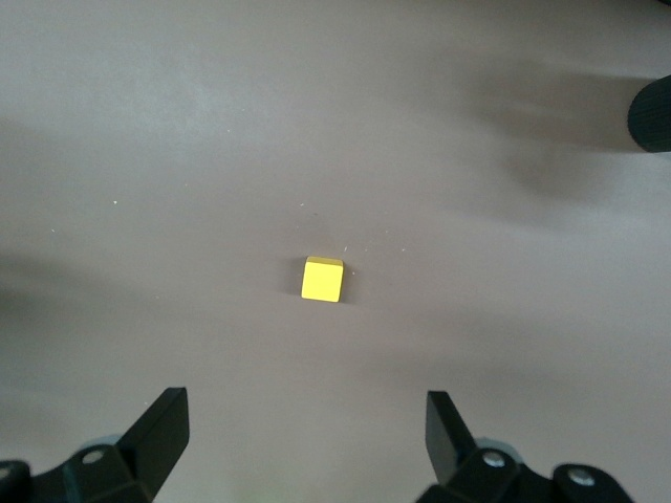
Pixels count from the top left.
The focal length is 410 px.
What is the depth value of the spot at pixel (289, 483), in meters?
Around 0.638 meters.
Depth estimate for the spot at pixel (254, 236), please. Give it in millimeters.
575 millimeters, roughly.
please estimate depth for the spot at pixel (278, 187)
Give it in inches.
About 22.2 inches from the camera.
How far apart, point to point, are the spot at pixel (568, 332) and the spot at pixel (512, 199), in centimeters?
Straight line: 21.6 centimeters.
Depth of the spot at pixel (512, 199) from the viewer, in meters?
Looks like 0.560 meters.
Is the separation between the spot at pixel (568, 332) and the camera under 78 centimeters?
yes
